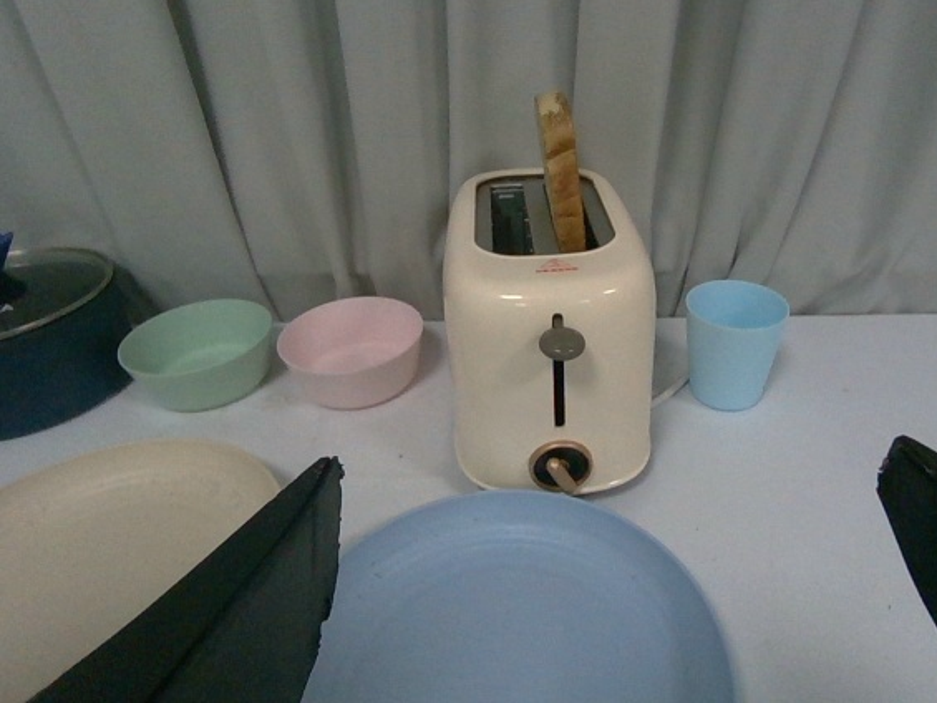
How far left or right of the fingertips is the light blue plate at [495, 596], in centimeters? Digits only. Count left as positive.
2.9
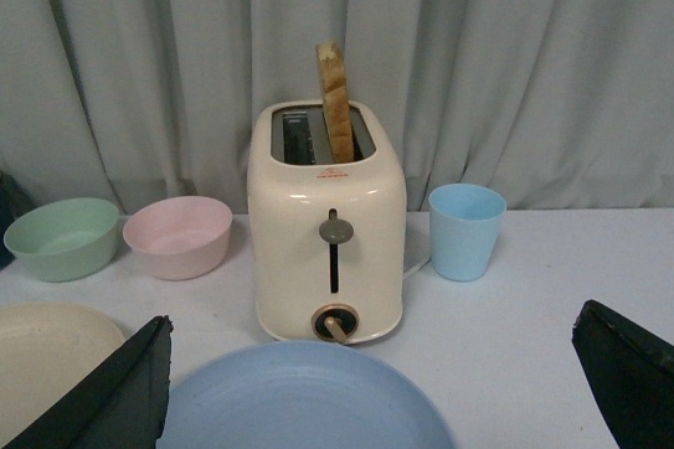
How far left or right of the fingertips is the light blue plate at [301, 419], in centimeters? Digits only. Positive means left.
1.8
